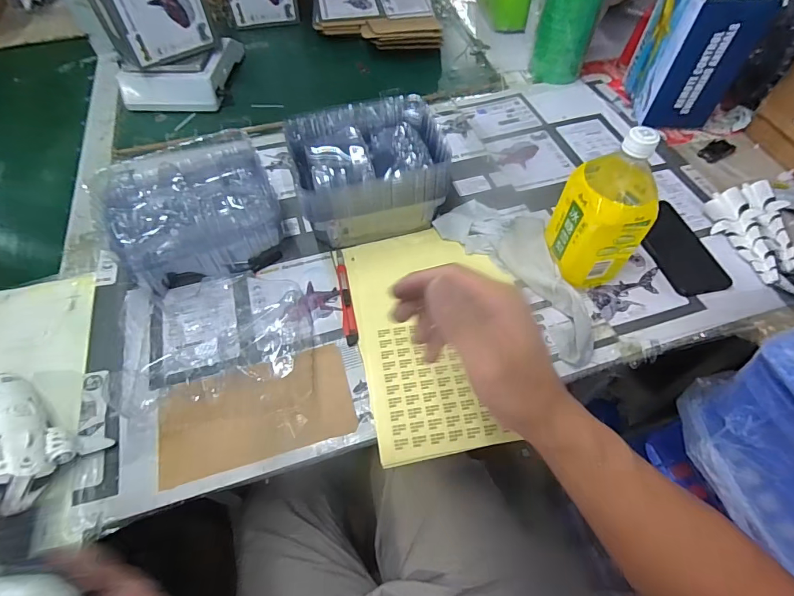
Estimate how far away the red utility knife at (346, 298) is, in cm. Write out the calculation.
Edge pixels: (336, 252), (353, 345)
Physical span across the line of sight ~ 12.6 cm
Span in pixels = sqrt((353 - 336)**2 + (345 - 252)**2) = 95 px
Focal length ~ 410 px
Depth = focal length * physical span / span in pixels = 410 * 12.6 / 95 = 54.4 cm
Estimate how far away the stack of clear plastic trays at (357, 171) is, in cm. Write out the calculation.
Edge pixels: (296, 187), (451, 153)
Physical span across the line of sight ~ 23.0 cm
Span in pixels = sqrt((451 - 296)**2 + (187 - 153)**2) = 159 px
Depth = focal length * physical span / span in pixels = 410 * 23.0 / 159 = 59.3 cm
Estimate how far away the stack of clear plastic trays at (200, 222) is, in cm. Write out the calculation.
Edge pixels: (106, 239), (273, 187)
Physical span across the line of sight ~ 24.0 cm
Span in pixels = sqrt((273 - 106)**2 + (239 - 187)**2) = 175 px
Depth = focal length * physical span / span in pixels = 410 * 24.0 / 175 = 56.2 cm
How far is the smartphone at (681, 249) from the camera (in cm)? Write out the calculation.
Edge pixels: (659, 202), (727, 288)
Physical span across the line of sight ~ 15.6 cm
Span in pixels = sqrt((727 - 659)**2 + (288 - 202)**2) = 110 px
Depth = focal length * physical span / span in pixels = 410 * 15.6 / 110 = 58.1 cm
